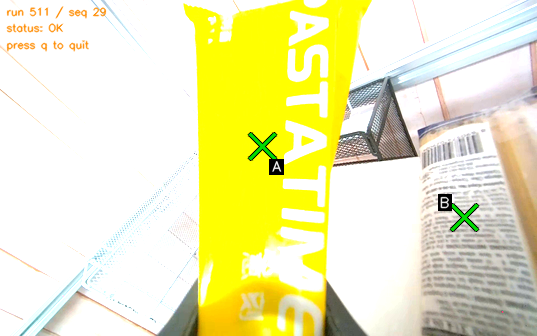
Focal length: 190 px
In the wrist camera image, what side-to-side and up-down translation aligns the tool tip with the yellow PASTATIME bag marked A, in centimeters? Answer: Right: 0.3 centimeters; up: 6.4 centimeters.
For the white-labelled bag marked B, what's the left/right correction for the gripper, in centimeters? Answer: Right: 10.9 centimeters.
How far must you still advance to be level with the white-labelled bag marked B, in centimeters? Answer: About 1.2 centimeters.
